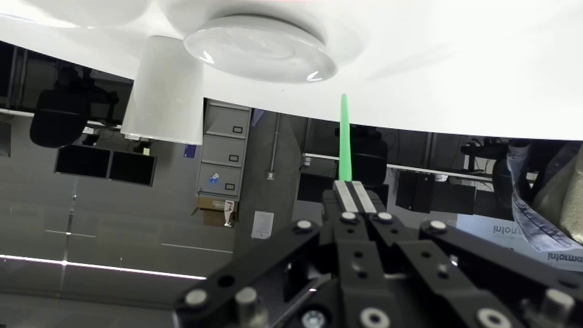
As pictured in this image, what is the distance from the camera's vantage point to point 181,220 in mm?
3863

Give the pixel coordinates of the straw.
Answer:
(344,142)

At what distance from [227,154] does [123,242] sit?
1.852 m

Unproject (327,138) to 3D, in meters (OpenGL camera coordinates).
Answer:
(0.501, 0.308, -3.862)

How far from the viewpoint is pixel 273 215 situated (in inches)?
134.28

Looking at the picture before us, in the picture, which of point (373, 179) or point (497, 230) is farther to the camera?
point (497, 230)

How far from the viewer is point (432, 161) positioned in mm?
3754

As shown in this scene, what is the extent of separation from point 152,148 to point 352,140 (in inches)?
95.00

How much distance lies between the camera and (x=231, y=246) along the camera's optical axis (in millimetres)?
3892

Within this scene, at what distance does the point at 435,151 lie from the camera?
389.8cm

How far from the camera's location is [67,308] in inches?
138.57

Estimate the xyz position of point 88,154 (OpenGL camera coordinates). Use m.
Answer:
(-2.249, 0.101, -3.532)

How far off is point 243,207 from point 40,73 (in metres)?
2.691

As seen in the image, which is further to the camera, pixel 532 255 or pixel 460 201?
pixel 532 255

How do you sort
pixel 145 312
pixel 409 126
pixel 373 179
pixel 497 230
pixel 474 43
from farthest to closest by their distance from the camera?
pixel 497 230 > pixel 145 312 > pixel 373 179 > pixel 409 126 > pixel 474 43

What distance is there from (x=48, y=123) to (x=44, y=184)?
5.176 ft

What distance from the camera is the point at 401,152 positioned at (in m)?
3.970

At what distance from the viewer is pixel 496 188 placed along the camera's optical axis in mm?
3040
